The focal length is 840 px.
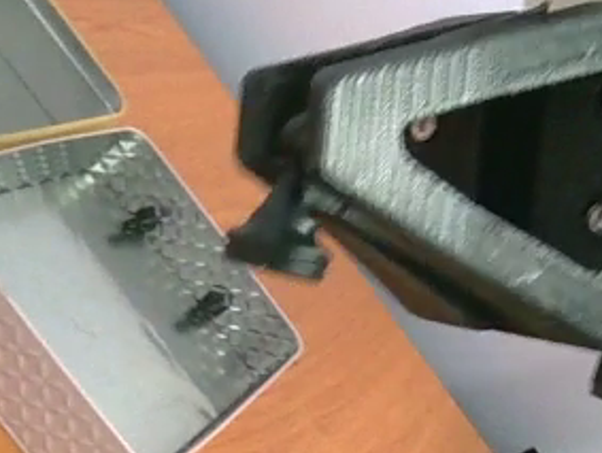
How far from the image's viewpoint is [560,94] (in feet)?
0.509

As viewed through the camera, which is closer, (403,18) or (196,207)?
(196,207)

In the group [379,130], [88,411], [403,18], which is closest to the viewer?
[379,130]

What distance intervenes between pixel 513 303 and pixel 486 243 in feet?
0.050

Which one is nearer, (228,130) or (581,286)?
(581,286)

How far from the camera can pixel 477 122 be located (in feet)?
0.543

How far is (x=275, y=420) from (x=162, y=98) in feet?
0.899

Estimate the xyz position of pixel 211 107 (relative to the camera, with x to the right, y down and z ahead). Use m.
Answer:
(-0.073, -0.098, 0.715)

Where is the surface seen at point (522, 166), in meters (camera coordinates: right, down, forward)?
(0.044, -0.012, 0.161)

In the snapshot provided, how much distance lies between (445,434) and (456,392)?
12.4 cm

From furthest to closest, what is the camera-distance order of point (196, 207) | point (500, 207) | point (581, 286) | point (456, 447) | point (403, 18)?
point (403, 18) > point (456, 447) > point (196, 207) > point (500, 207) > point (581, 286)

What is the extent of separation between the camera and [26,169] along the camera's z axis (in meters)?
0.465

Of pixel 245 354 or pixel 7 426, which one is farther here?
pixel 245 354

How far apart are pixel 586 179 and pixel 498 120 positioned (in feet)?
0.076

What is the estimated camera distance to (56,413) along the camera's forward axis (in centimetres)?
36.8

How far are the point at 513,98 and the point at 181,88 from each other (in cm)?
55.9

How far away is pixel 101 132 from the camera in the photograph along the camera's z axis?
490mm

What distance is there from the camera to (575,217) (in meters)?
0.151

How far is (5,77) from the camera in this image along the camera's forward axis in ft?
1.753

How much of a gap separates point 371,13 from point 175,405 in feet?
1.427

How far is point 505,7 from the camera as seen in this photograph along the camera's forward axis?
71.2 cm

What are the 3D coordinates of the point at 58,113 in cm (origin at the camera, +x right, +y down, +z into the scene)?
(-14.7, -6.8, 53.4)

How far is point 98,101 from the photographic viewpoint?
519 millimetres
